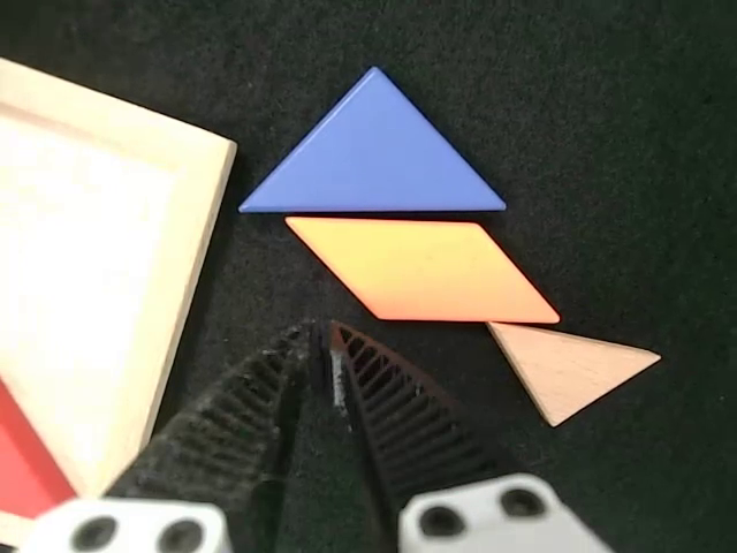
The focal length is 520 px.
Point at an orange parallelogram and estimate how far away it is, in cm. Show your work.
Pixel: (420, 271)
Edge pixels: (420, 319), (424, 222)
Size in pixels = sqrt((424 - 420)^2 + (319 - 222)^2) = 97 px
True size ≈ 2.6 cm
Distance = focal length * true size / size in pixels = 520 * 2.6 / 97 = 13.9 cm
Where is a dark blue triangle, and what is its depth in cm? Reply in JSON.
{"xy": [374, 156], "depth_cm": 13.0}
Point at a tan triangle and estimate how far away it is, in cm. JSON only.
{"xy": [570, 366], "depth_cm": 14.2}
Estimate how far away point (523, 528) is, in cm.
7.3
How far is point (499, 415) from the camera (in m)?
0.15
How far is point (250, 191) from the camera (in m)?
0.14
